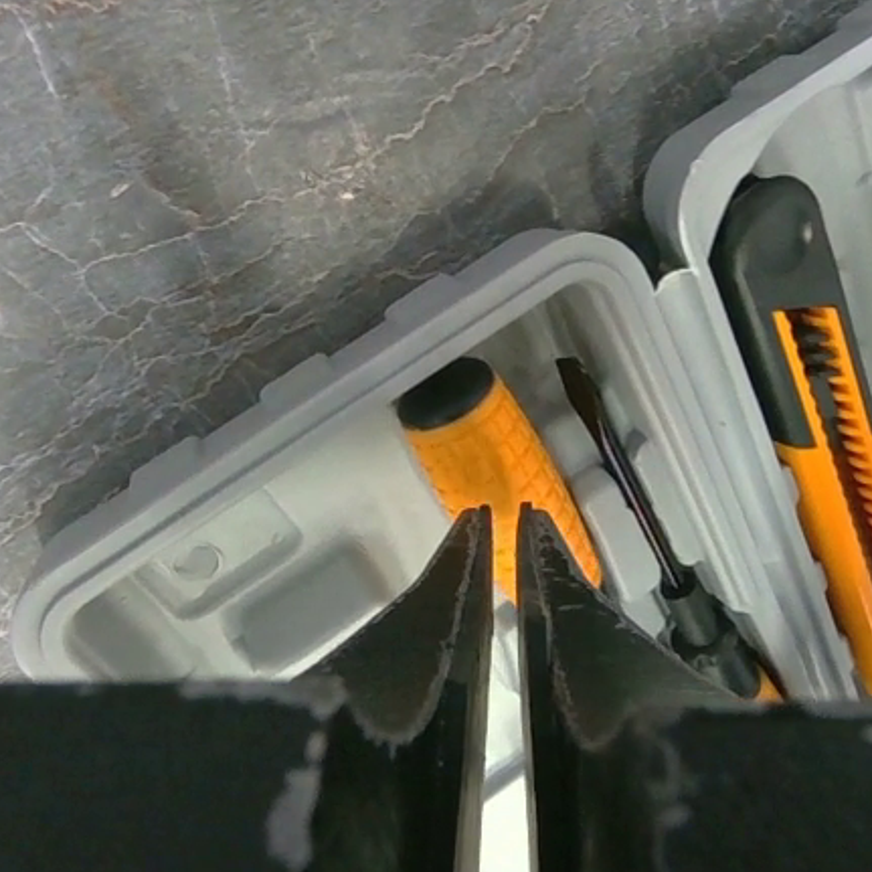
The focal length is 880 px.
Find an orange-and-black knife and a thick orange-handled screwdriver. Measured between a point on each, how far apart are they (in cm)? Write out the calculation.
Orange-and-black knife: pixel (771, 262), depth ~ 16.5 cm
Thick orange-handled screwdriver: pixel (474, 440), depth ~ 14.6 cm
Difference in the image plane ~ 6.4 cm
Depth difference = 16.5 - 14.6 = 1.9 cm
Distance = sqrt(difference in the image plane**2 + depth difference**2) = sqrt(6.4**2 + 1.9**2) = 6.7 cm
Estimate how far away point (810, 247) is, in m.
0.168
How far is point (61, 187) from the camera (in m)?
0.133
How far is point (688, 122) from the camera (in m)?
0.171
